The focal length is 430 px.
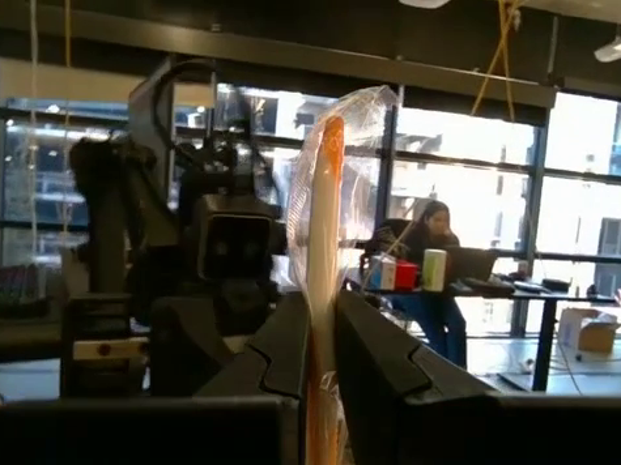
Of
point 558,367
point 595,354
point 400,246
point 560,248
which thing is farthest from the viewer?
point 560,248

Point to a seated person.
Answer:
(424, 243)

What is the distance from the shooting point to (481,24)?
3.706 meters

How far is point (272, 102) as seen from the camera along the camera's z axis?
3391 millimetres

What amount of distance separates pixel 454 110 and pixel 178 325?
395.4cm

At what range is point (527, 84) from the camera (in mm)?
3854

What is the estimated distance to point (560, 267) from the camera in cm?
417.2

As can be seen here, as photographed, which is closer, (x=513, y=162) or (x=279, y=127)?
(x=279, y=127)

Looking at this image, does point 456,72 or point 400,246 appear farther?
point 456,72

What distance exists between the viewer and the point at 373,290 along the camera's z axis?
89.18 inches

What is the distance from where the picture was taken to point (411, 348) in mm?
73

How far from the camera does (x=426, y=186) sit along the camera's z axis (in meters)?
3.725

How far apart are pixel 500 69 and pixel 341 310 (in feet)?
14.032

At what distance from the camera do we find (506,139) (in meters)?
3.938

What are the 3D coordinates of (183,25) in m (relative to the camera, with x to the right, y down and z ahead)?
(-0.961, -1.565, 3.124)

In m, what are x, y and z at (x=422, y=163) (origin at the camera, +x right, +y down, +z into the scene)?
(0.962, -0.591, 3.711)

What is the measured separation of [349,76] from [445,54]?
2.843 ft

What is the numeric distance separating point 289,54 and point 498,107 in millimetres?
1925
